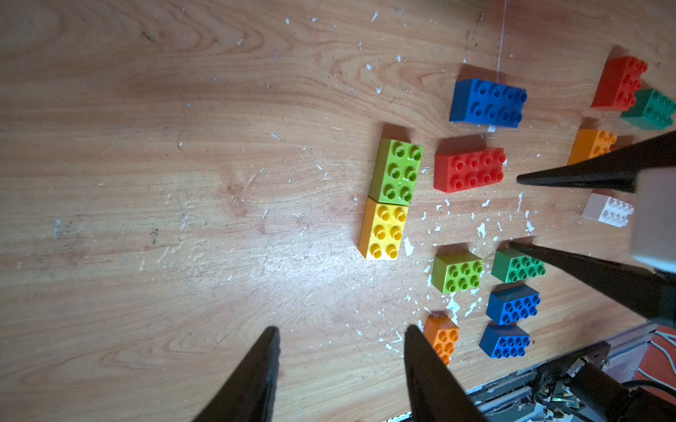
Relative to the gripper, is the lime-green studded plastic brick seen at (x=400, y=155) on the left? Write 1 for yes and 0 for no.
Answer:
0
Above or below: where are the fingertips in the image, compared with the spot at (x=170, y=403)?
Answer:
In the image, the fingertips are above the spot at (x=170, y=403).
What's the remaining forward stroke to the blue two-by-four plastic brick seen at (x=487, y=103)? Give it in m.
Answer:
Roughly 0.159 m ahead of the tips.
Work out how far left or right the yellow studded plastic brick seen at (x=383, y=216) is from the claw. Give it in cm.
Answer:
Around 3.6 cm to the right.
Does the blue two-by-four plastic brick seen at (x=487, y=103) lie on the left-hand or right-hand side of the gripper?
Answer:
For the blue two-by-four plastic brick seen at (x=487, y=103), it's right.
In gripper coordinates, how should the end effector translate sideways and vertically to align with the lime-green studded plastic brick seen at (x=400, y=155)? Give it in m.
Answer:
The sideways and vertical offset from the gripper's axis to the lime-green studded plastic brick seen at (x=400, y=155) is 0.048 m to the right and 0.035 m up.
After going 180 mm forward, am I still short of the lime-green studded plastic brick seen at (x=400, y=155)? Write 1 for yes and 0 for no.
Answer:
0
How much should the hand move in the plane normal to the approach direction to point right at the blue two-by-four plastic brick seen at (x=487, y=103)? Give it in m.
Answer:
To center the blue two-by-four plastic brick seen at (x=487, y=103) on the tool axis, the gripper moves 0.127 m to the right and 0.069 m up.
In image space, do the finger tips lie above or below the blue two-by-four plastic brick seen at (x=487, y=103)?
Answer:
In the picture, the finger tips are below the blue two-by-four plastic brick seen at (x=487, y=103).
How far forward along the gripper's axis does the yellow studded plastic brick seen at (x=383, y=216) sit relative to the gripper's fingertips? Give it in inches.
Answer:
It's 4.4 in.
